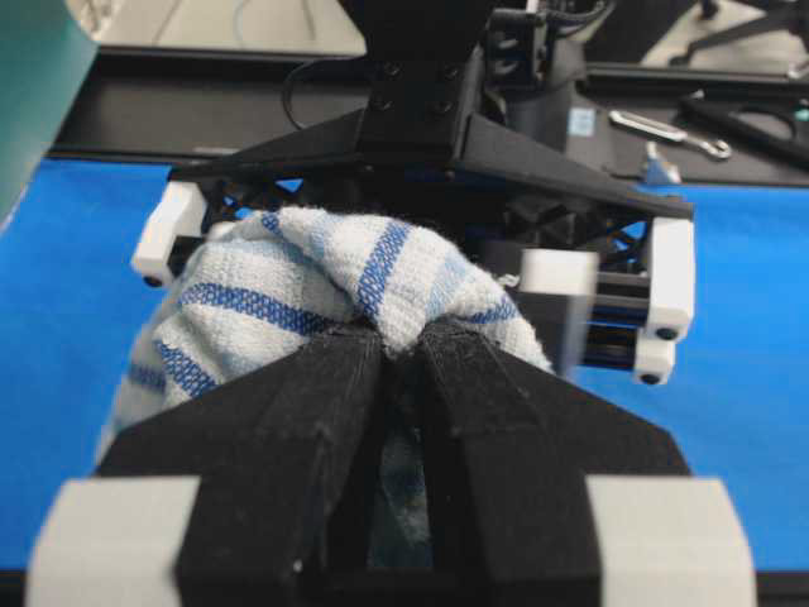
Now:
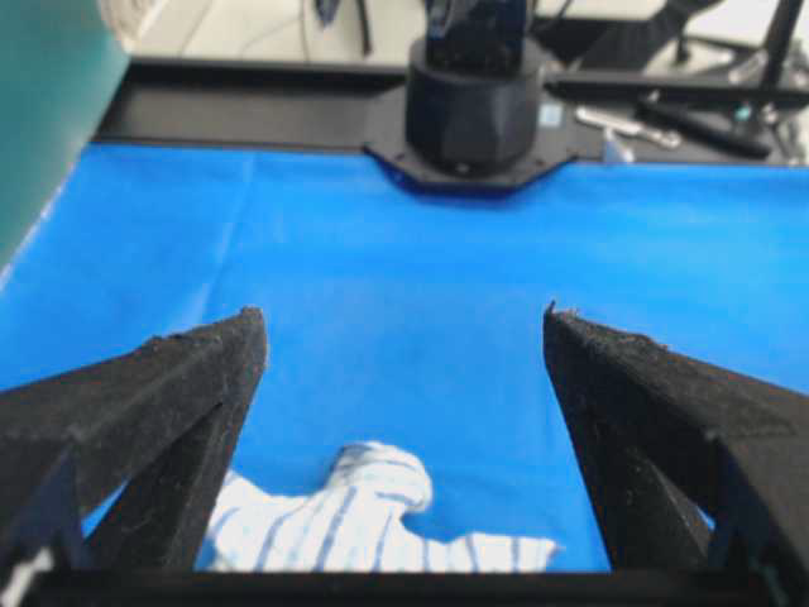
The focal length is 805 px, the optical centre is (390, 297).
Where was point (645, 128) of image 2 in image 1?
[690, 134]
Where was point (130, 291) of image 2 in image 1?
[85, 354]
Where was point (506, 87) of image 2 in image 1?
[535, 101]
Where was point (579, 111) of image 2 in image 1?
[613, 113]
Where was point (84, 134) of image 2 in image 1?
[41, 147]
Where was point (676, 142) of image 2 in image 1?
[727, 152]
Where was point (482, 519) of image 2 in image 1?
out of view
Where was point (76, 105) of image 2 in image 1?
[28, 113]
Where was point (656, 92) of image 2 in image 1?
[701, 89]
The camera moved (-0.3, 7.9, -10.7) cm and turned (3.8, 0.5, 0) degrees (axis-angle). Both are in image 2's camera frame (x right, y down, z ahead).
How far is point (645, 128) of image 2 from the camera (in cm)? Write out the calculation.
Same point in image 1: (690, 134)
Lens distortion: small
Without the rotation = (690, 134) rotated by (-3.8, -0.5, 0) degrees = (679, 189)
Parallax in y = 189 − 128 = 61 px
Pixels from centre = 189 − 297 = -108 px
Depth = (focal length × move down − pixels from centre × move ahead) ÷ parallax = (805 × 7.9 − (-108) × (-10.7)) ÷ 61 = (6359.5 − 1155.6) ÷ 61 = 5203.9 ÷ 61 = 85.3 cm
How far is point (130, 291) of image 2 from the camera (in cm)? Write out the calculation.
Same point in image 1: (85, 354)
Lens distortion: small
Without the rotation = (85, 354) rotated by (-3.8, -0.5, 0) degrees = (75, 408)
Parallax in y = 408 − 291 = 117 px
Pixels from centre = 408 − 297 = 111 px
Depth = (focal length × move down − pixels from centre × move ahead) ÷ parallax = (805 × 7.9 − 111 × (-10.7)) ÷ 117 = (6359.5 − (-1187.7)) ÷ 117 = 7547.2 ÷ 117 = 64.5 cm
